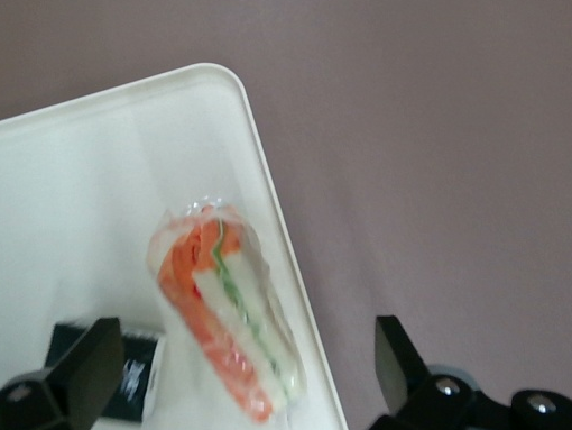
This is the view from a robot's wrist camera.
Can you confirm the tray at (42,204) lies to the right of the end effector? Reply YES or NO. NO.
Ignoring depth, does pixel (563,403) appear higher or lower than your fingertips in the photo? Lower.
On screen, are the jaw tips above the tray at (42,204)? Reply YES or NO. NO.
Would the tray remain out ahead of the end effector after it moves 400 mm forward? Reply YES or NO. NO.
